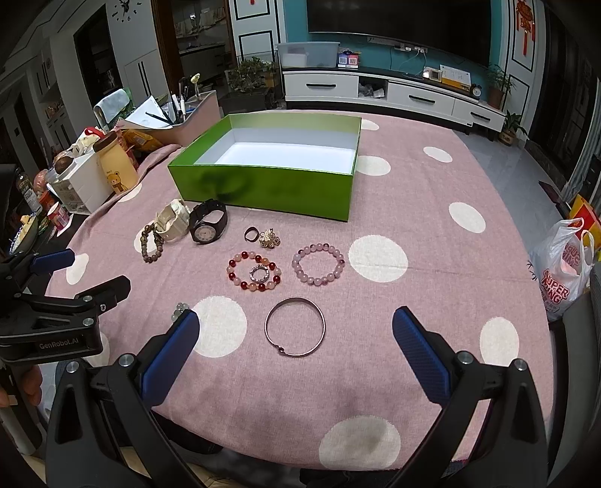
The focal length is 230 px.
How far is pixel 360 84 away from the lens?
1515mm

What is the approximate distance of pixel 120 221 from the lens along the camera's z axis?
0.347 metres

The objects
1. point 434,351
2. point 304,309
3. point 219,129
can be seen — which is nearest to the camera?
point 434,351

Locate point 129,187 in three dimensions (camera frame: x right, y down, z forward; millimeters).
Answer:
(-379, -127, 411)

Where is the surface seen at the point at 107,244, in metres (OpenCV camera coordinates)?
(-0.338, 0.002, 0.310)

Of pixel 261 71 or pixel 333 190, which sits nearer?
pixel 333 190

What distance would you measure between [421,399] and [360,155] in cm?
40.6

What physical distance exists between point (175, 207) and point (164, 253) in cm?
6.7

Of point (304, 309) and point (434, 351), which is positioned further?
point (304, 309)

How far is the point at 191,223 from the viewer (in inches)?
11.46

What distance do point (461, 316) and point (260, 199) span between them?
11.59 inches

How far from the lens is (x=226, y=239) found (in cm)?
29.7

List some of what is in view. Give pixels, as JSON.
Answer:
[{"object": "silver bangle", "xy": [295, 327]}, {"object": "small sparkling ring", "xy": [258, 273]}, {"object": "pink bead bracelet", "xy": [318, 264]}]

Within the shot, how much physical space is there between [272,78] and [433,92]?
136.7 cm

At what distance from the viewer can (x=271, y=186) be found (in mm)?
287

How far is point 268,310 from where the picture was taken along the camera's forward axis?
23.1cm

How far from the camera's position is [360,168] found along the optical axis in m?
0.381

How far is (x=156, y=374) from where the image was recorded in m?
0.062
